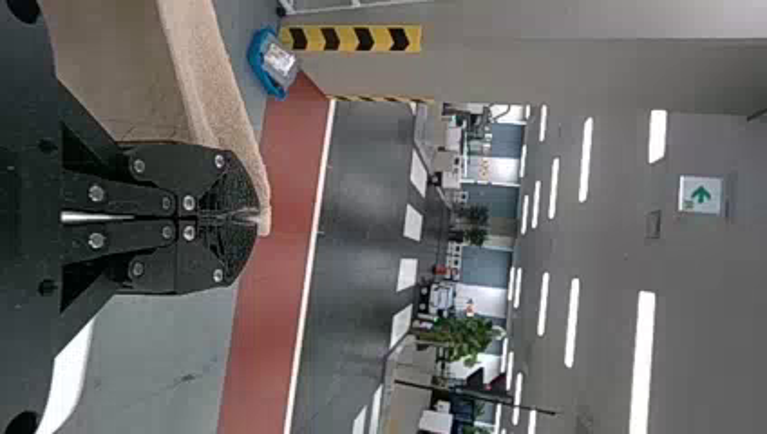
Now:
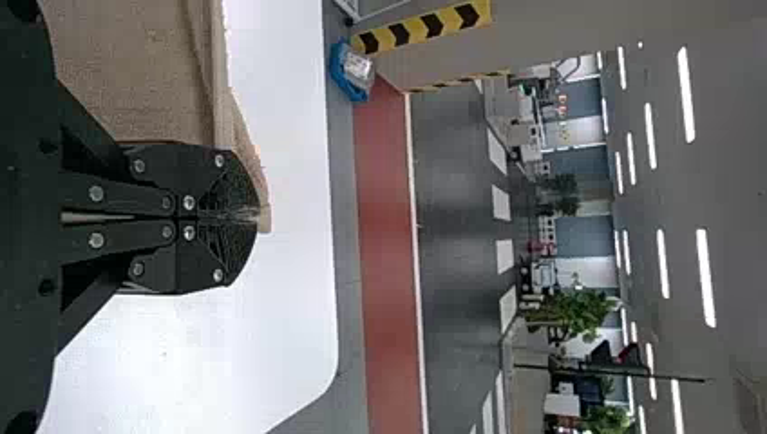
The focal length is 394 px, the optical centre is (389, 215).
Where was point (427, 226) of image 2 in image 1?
[329, 233]
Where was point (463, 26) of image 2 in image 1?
[394, 48]
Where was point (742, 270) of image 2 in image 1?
[599, 321]
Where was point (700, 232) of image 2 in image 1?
[575, 281]
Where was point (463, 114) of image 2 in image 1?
[391, 131]
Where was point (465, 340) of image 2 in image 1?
[349, 353]
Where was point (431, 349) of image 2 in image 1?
[309, 359]
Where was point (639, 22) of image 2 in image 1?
[549, 88]
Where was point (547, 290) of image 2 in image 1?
[441, 312]
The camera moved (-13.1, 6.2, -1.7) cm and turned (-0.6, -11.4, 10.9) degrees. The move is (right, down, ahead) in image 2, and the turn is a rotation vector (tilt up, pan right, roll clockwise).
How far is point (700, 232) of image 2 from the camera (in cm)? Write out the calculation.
Same point in image 1: (575, 281)
Lens distortion: small
Without the rotation = (575, 281) rotated by (0.6, 11.4, -10.9) degrees = (692, 236)
Parallax in x = 692 - 700 = -8 px, too small to triangulate
Depth: about 502.1 cm
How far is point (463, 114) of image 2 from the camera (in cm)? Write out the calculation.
Same point in image 1: (391, 131)
Lens distortion: small
Without the rotation = (391, 131) rotated by (0.6, 11.4, -10.9) degrees = (453, 119)
Parallax in x = 453 - 463 = -10 px
Pixels from centre = 453 - 389 = 64 px
Depth = (focal length * move right - pixels from centre * move ahead) / parallax = (394 * (-13.1) - 64 * (-1.7)) / (-10) = (-5161.4 - (-108.8)) / (-10) = -5052.6 / (-10) = 505.3 cm
